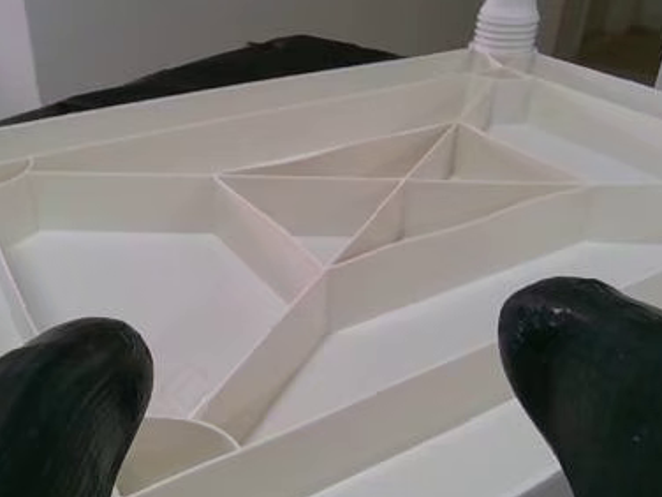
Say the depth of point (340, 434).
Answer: I'd estimate 17.8 centimetres.
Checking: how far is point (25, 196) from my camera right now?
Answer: Looks like 28.4 centimetres.
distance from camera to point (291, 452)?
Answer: I'd estimate 17.1 centimetres.
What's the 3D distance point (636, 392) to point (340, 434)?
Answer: Roughly 11.0 centimetres in a straight line.
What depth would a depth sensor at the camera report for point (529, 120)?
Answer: Approximately 46.1 centimetres.
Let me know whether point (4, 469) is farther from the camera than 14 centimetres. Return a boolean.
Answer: False
